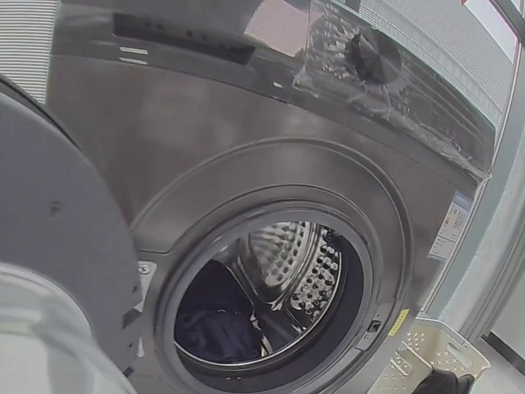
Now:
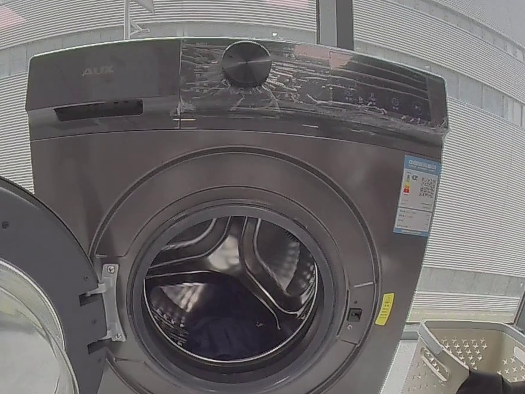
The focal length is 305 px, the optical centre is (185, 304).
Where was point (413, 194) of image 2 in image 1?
[449, 225]
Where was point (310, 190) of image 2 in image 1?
[382, 207]
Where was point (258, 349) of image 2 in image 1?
[255, 348]
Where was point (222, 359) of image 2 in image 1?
[228, 362]
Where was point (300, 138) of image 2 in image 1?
[393, 153]
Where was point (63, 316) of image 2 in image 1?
[101, 346]
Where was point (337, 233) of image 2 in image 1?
[386, 252]
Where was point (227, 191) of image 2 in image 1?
[310, 191]
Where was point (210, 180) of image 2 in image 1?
[298, 175]
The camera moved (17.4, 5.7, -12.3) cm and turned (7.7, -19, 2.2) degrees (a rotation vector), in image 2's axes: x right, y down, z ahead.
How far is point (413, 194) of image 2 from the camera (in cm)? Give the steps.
Same point in image 1: (449, 225)
Lens distortion: too large to triangulate
Estimated depth ≈ 34.9 cm
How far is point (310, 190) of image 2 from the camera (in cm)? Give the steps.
Same point in image 1: (382, 207)
Lens distortion: too large to triangulate
Estimated depth ≈ 37.0 cm
